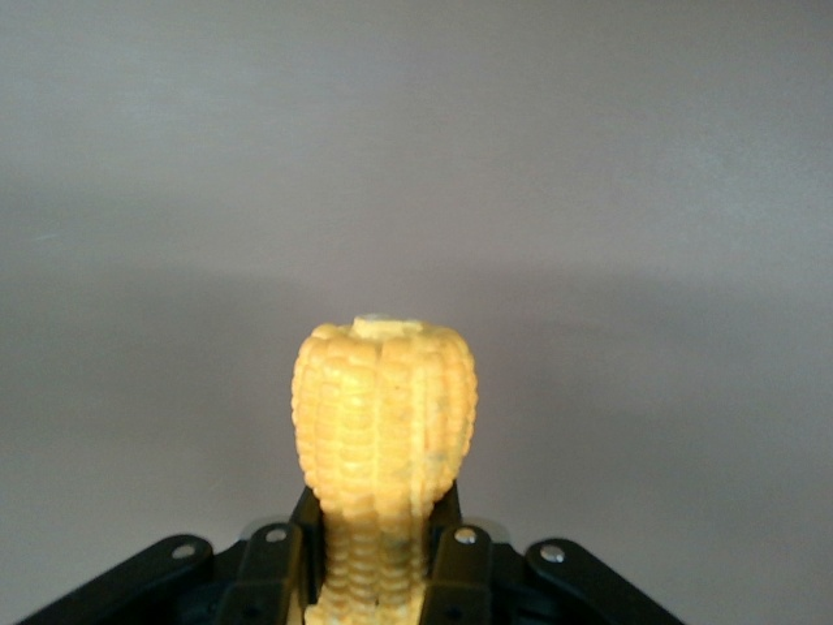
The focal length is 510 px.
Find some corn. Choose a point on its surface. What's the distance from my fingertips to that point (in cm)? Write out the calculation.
Where the fingertips would meet: pixel (386, 498), depth ≈ 16.4 cm
Corn: pixel (383, 387), depth ≈ 12.0 cm
Ahead = object depth - fingertip depth = 12.0 - 16.4 = -4.4 cm
Right of the fingertips ≈ 0.2 cm
Down from the fingertips ≈ -4.2 cm
Distance = sqrt(ahead^2 + right^2 + down^2) = sqrt((-4.4)^2 + 0.2^2 + (-4.2)^2) = 6.1 cm
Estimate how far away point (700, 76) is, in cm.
24.8
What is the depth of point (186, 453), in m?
0.303
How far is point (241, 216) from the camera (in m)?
0.270
